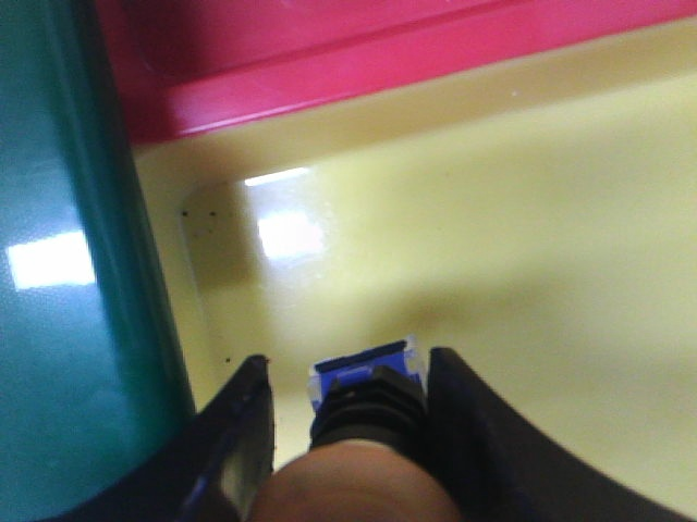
- depth check: point 72,91 vs point 171,484, which is farther
Tell me briefly.
- The farther one is point 72,91.
- Depth to point 252,451, please. In inches, please. Tell me briefly.
- Around 3.5 inches.
- How far into the scene is point 413,380, counting from the camera in inches? Tell me briefly.
- It's about 5.4 inches away.
